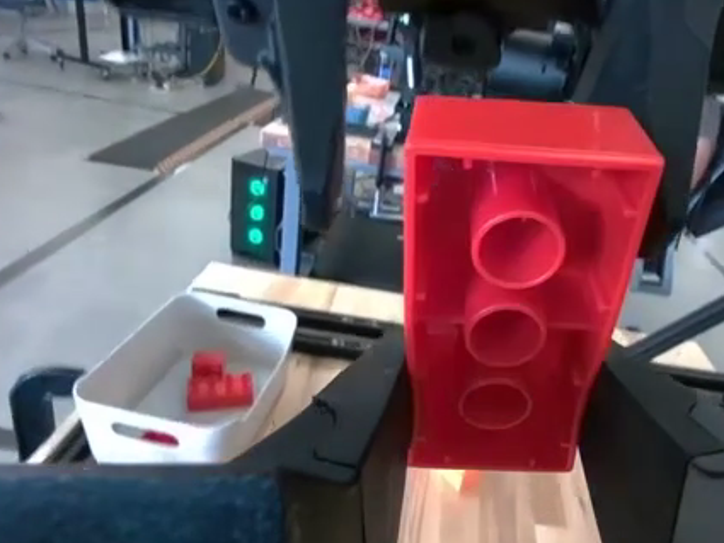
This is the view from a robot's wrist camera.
How much is the width of the red block at x=534, y=174? Give it in centimeters. Just the number. 3.2
distance from camera to the red block at x=534, y=174? Give it in centimeters. Just the number. 7.5
